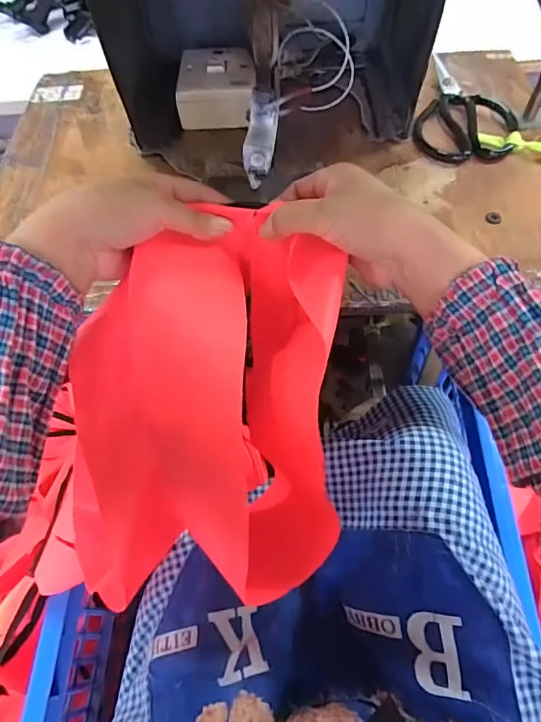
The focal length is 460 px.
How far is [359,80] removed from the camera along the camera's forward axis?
0.55 m

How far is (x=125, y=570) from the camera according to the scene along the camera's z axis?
1.153 feet

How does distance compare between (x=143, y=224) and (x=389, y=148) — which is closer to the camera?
(x=143, y=224)

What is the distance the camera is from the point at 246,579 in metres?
0.32

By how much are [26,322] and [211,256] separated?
0.13 metres

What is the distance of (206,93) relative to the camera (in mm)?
500

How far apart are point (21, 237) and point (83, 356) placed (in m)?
0.09

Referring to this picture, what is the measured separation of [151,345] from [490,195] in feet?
1.18

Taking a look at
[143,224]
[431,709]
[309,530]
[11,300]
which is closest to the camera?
[11,300]

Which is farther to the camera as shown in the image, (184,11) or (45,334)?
(184,11)

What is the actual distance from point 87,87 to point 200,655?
2.120 feet

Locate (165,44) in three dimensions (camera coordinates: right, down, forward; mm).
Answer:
(-129, -387, 563)

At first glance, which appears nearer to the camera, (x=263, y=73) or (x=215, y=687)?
(x=263, y=73)

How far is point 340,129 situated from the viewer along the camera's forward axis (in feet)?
1.68

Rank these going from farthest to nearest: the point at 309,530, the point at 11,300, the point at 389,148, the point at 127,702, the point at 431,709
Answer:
1. the point at 389,148
2. the point at 127,702
3. the point at 431,709
4. the point at 309,530
5. the point at 11,300

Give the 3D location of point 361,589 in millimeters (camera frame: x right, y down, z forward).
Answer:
(83, 209, 422)

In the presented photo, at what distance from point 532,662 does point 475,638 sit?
4.5 centimetres

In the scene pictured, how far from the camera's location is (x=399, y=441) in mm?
442

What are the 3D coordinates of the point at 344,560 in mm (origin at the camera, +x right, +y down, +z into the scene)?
(72, 193, 447)

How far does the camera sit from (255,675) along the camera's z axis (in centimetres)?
38.7

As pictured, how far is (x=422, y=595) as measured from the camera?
0.39 metres

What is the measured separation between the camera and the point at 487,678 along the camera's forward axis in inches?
14.55

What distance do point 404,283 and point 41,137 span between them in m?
0.46
